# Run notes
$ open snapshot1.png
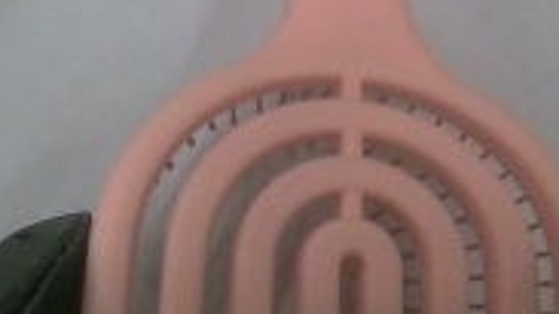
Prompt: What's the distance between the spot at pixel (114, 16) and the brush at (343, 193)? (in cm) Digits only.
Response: 7.1

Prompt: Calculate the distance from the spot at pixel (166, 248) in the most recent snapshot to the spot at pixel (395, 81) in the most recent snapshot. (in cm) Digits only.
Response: 4.0

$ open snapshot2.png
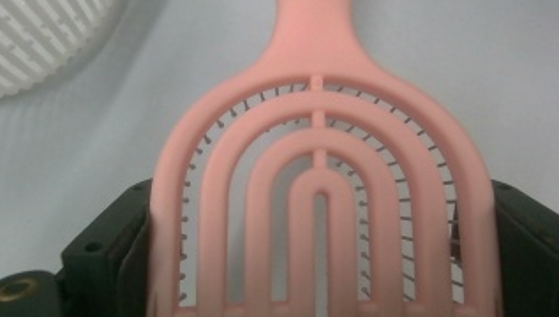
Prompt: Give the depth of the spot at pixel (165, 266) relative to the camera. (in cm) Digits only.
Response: 7.7

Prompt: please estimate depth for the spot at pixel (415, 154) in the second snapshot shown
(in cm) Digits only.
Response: 8.2

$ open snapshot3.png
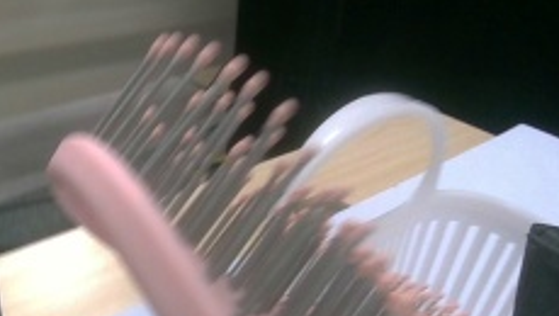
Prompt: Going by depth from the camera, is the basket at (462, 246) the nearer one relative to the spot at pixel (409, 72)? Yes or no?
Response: yes

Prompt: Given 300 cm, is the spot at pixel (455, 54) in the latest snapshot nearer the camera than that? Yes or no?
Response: yes

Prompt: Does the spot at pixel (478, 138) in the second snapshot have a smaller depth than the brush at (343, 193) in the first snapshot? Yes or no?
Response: no

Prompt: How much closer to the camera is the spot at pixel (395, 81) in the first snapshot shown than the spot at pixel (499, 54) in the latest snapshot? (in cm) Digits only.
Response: 117.4

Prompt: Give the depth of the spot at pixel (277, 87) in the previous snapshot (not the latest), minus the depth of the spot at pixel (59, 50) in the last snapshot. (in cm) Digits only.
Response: -124.6

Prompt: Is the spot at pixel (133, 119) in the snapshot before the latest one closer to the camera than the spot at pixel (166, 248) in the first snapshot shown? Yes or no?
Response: no

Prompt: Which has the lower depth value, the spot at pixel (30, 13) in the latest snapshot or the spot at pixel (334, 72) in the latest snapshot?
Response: spot at pixel (30, 13) in the latest snapshot

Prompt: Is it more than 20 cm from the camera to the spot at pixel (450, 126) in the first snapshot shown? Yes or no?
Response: no

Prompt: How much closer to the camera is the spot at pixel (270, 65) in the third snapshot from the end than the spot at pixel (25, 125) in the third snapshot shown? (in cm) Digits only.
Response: 133.2

